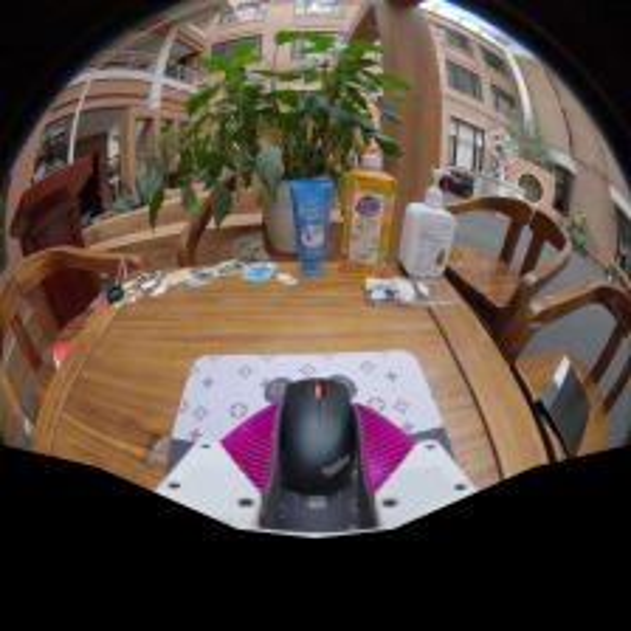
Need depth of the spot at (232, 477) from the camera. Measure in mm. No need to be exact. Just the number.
76
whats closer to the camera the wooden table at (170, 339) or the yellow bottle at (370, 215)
wooden table
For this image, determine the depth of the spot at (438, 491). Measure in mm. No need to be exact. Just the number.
63
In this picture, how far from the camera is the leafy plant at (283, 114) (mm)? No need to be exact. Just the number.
602
